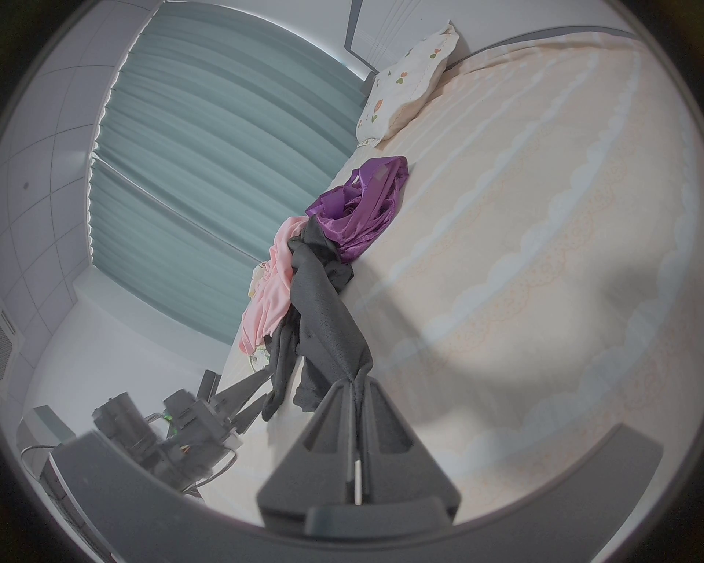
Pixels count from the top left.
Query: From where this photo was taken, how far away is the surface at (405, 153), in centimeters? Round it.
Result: Somewhere near 31 cm.
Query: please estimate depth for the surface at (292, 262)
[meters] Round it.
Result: 0.27 m.
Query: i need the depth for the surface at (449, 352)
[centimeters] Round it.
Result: I'd say 10 cm.
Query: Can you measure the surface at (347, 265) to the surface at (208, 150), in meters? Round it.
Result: Looks like 1.69 m.
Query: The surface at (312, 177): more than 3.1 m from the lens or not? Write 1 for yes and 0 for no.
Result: 0
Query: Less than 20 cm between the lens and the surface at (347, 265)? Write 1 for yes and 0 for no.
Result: 0
